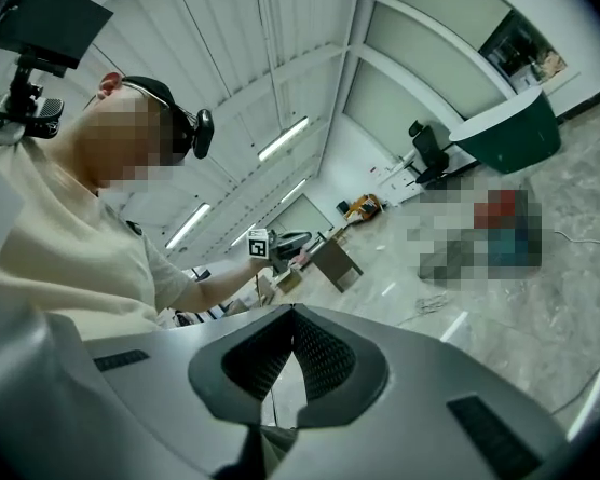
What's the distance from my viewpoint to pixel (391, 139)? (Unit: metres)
2.853 metres.
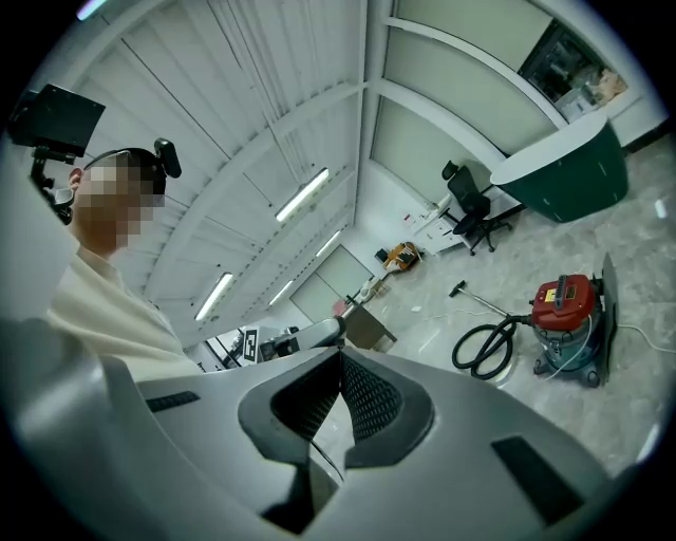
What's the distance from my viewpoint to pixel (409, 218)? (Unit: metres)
3.417 metres.
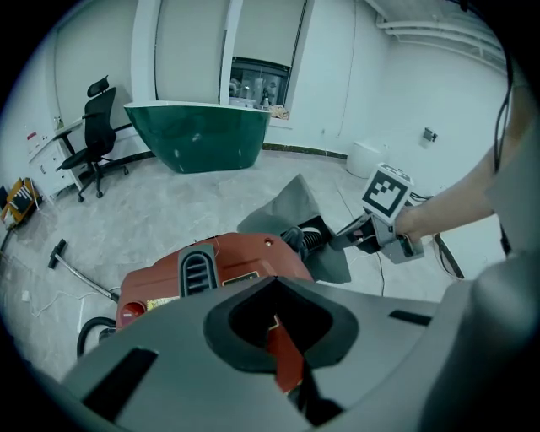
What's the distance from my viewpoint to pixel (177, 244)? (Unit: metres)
0.559 metres.
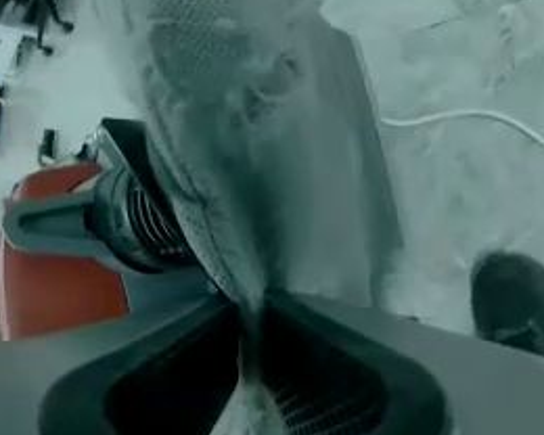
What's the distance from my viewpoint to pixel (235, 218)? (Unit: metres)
0.103 metres.
